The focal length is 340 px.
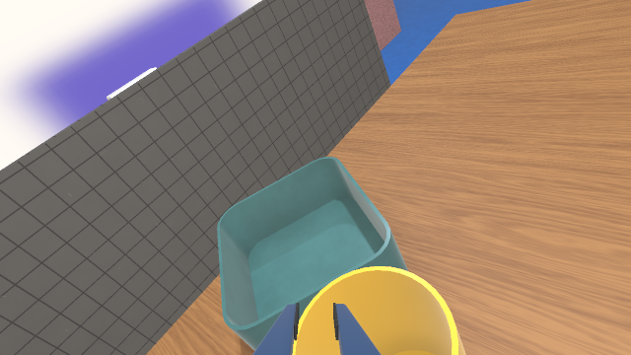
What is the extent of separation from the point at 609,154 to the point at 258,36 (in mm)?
609

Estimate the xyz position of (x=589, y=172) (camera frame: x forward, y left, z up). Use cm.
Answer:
(33.6, -26.6, 0.5)

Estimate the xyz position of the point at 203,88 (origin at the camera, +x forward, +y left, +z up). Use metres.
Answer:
(0.642, 0.208, 0.166)

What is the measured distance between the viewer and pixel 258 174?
2.487ft

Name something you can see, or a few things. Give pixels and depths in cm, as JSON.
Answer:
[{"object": "bin", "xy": [297, 245], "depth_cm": 42.3}]

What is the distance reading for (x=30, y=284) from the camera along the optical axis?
50.3cm

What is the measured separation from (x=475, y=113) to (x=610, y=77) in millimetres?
154

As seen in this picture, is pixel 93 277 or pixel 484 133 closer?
pixel 484 133

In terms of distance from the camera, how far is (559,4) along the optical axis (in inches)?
24.30

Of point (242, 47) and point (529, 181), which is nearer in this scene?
point (529, 181)

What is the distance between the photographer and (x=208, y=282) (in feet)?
2.329

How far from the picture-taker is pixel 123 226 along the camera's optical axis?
0.580 m

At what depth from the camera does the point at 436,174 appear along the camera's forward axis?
0.421 m

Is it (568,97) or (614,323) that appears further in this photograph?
(568,97)

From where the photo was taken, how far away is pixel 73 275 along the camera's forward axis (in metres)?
0.539

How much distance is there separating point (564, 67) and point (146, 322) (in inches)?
31.12

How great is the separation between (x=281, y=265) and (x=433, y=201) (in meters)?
0.190

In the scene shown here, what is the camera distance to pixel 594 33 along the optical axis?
19.98 inches
